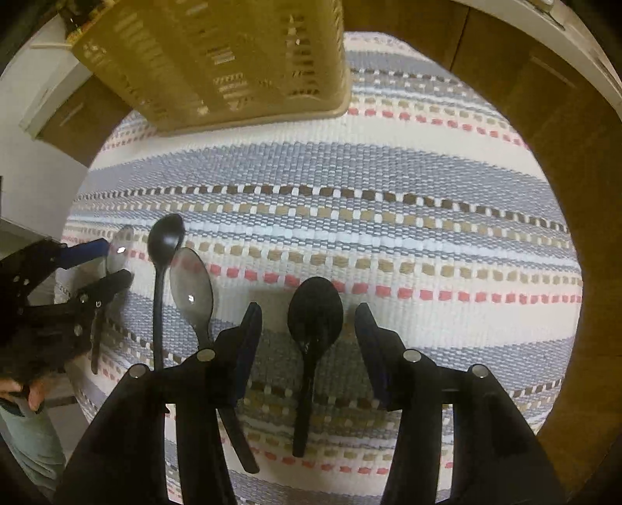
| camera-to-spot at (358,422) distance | 12cm |
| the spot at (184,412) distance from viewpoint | 5cm |
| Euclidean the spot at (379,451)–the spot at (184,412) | 13cm |
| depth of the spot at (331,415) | 12cm |
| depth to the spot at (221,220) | 15cm |
